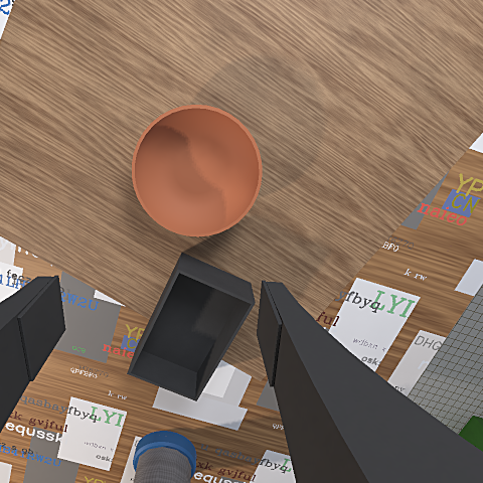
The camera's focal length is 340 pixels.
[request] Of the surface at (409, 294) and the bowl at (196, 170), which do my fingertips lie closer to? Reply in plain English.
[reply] Between the surface at (409, 294) and the bowl, my fingertips are closest to the bowl.
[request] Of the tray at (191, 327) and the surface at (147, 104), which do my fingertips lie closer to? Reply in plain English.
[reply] Between the tray and the surface at (147, 104), my fingertips are closest to the surface at (147, 104).
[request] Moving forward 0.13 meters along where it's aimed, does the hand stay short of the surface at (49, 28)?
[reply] yes
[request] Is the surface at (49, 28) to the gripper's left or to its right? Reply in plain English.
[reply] Aligning the TCP with the surface at (49, 28) requires a shift to the left.
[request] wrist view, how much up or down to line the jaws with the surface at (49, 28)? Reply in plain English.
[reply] In the gripper frame, the vertical correction needed to align with the surface at (49, 28) is 0.128 meters up.
